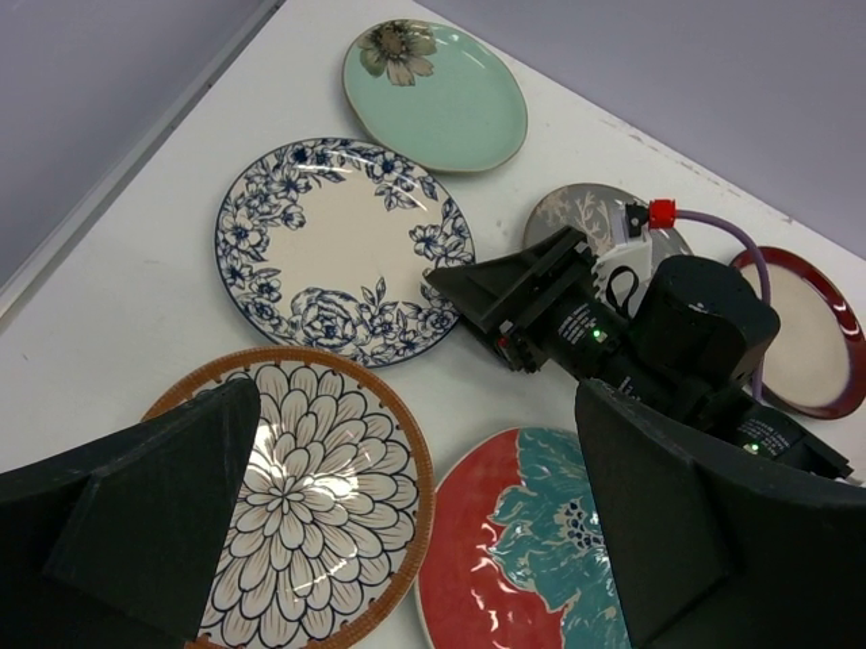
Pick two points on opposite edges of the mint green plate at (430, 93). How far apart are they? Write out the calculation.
True size ≈ 19.8 cm
Edge pixels: (349, 49), (522, 141)
Size in the image = √((522 - 349)² + (141 - 49)²) = 196 px
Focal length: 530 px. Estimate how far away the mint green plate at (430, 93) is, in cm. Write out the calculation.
Distance from the camera = focal length · true size / size in the image = 530 · 19.8 / 196 = 53.5 cm
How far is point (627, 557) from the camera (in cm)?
11.2
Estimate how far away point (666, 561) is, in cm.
9.3
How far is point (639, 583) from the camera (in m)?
0.11
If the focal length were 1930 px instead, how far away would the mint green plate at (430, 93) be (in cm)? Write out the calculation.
Distance from the camera = focal length · true size / size in the image = 1930 · 19.8 / 196 = 195.0 cm
